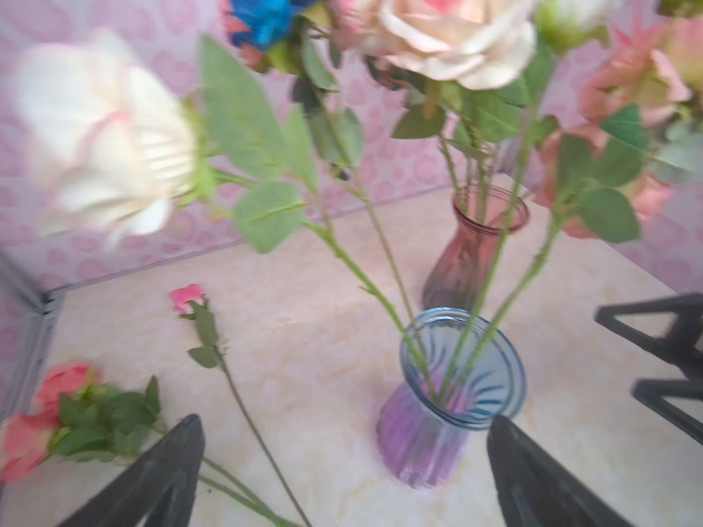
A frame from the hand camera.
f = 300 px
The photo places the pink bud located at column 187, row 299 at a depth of 50.9 centimetres.
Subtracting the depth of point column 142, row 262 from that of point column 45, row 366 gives -16.4 centimetres.
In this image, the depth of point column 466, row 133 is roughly 25.4 centimetres.
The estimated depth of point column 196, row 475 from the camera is 8.9 centimetres.
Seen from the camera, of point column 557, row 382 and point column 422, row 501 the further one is point column 557, row 382.
